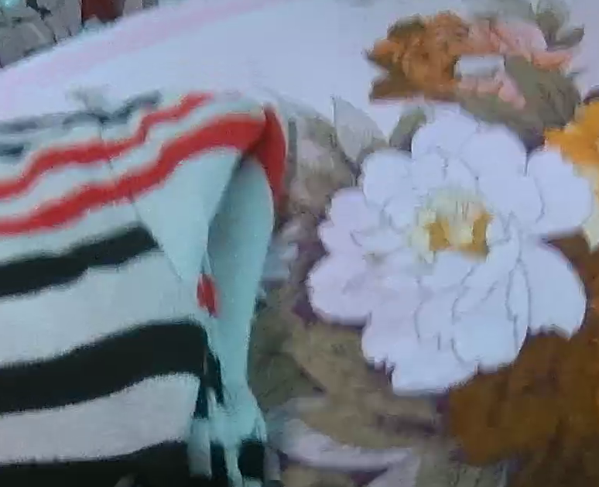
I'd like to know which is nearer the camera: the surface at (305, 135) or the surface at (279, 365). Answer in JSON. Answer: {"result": "surface at (279, 365)"}
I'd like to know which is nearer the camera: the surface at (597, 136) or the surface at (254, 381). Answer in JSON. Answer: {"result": "surface at (254, 381)"}
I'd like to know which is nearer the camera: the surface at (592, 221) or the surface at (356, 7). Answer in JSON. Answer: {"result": "surface at (592, 221)"}
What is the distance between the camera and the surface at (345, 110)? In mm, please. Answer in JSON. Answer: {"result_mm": 315}
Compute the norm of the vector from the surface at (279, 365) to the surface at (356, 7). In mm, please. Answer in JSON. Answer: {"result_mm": 298}
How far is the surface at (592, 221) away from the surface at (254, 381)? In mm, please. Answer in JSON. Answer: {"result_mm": 157}
